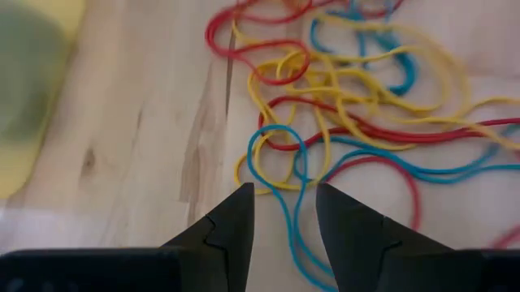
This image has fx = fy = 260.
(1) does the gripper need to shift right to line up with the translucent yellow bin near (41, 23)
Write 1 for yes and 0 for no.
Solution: 0
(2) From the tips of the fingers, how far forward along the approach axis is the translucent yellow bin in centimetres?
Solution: 7.9
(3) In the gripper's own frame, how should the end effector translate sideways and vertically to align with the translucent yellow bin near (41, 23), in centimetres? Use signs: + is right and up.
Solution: [-14.6, 7.3]
